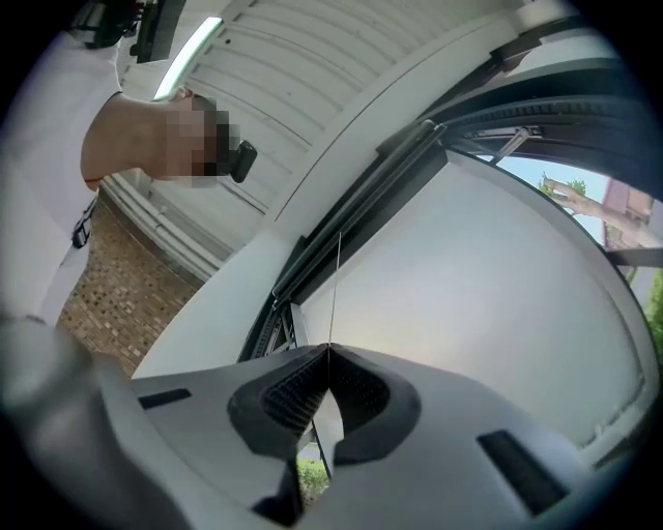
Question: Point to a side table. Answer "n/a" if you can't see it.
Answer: n/a

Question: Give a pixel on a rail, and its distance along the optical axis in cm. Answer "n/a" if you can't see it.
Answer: (352, 207), 44.8 cm

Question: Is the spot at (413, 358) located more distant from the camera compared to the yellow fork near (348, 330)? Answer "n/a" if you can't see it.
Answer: n/a

